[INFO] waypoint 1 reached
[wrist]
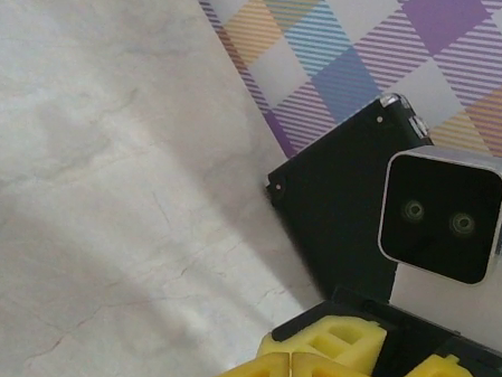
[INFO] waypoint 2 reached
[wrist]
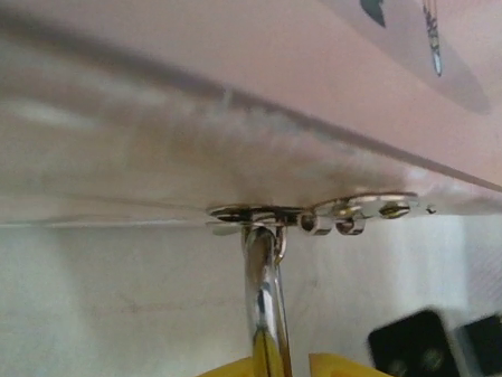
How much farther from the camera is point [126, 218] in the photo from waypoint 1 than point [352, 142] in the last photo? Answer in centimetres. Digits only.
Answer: 35.7
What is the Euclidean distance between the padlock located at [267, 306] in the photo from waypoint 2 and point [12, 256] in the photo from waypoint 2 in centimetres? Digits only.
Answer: 6.8
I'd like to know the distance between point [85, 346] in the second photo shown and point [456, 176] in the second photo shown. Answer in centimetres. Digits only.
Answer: 10.2
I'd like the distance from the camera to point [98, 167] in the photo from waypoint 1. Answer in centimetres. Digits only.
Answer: 42.7
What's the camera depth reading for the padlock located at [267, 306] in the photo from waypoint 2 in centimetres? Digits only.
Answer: 7.3
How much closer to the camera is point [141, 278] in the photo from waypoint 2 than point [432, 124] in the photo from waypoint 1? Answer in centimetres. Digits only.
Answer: 50.7
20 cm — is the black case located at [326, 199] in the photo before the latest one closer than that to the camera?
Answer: nope
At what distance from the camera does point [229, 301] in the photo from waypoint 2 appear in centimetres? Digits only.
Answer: 15.9
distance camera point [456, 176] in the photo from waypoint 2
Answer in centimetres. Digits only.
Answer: 9.1
